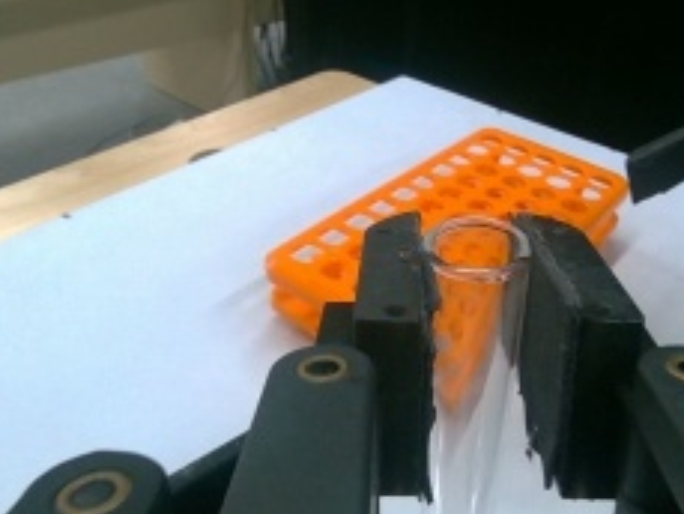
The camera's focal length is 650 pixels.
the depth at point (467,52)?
~138.7cm
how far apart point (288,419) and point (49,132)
~211.8cm
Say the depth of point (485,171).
~44.9cm
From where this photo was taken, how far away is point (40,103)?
~213.9cm
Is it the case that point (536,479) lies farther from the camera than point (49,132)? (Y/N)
N
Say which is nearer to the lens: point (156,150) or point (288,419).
Point (288,419)
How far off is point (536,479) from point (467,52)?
~123.4cm
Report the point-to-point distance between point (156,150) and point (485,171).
~30.6cm
